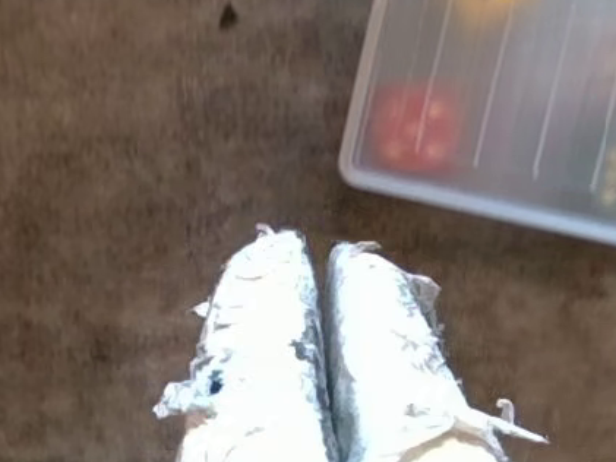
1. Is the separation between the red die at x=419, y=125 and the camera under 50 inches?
yes
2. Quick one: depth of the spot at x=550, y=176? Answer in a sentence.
From the viewpoint of this photo, the spot at x=550, y=176 is 21.8 inches away.
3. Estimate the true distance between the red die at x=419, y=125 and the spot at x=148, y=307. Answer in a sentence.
The 3D distance between the red die at x=419, y=125 and the spot at x=148, y=307 comes to 8.0 inches.
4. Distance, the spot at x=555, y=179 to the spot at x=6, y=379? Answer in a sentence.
Between the spot at x=555, y=179 and the spot at x=6, y=379, the distance is 14.1 inches.
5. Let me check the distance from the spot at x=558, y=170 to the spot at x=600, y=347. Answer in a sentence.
Measured in 3D, the distance from the spot at x=558, y=170 to the spot at x=600, y=347 is 5.2 inches.
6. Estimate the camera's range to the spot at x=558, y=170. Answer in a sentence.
The spot at x=558, y=170 is at a depth of 21.8 inches.
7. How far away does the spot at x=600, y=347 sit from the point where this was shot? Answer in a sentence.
The picture puts the spot at x=600, y=347 at a depth of 24.1 inches.
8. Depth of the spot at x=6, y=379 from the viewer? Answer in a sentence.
The estimated depth of the spot at x=6, y=379 from the camera is 23.1 inches.
